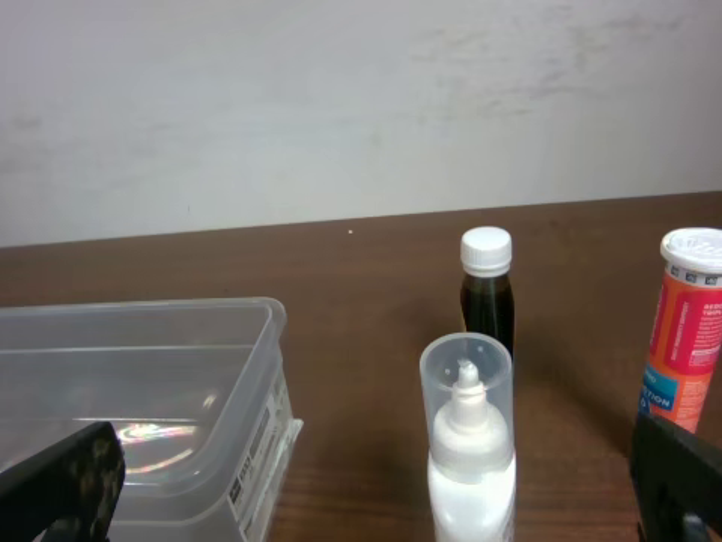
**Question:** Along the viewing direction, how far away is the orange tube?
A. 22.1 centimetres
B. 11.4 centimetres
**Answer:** A

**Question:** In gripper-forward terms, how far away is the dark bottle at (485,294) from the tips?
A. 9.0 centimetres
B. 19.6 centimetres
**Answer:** B

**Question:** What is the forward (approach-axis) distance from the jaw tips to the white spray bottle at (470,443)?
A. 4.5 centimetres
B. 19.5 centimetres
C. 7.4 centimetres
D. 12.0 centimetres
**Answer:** A

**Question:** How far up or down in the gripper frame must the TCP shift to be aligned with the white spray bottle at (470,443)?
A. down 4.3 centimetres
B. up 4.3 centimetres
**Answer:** A

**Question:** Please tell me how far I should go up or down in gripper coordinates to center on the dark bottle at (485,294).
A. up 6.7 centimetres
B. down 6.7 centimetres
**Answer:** B

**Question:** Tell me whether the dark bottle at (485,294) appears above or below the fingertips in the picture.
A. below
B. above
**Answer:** B

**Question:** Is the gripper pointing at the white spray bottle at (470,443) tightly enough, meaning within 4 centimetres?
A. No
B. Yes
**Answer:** A

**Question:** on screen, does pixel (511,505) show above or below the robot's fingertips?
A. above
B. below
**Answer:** B

